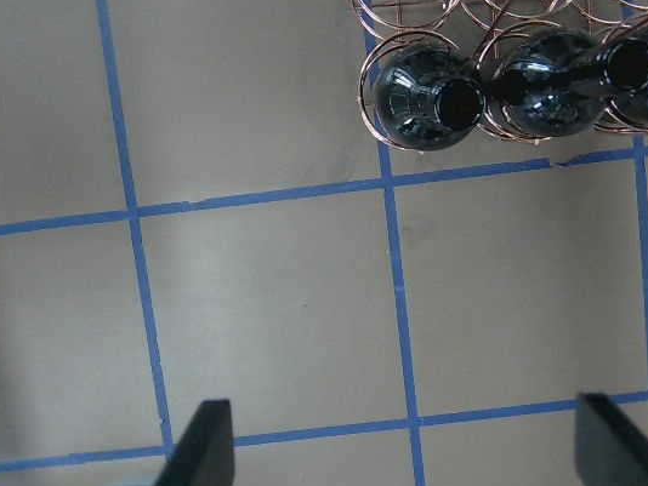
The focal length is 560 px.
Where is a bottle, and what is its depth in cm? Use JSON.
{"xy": [430, 97], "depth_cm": 28.1}
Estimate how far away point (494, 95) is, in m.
0.39
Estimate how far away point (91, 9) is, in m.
0.51
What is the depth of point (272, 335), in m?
0.54
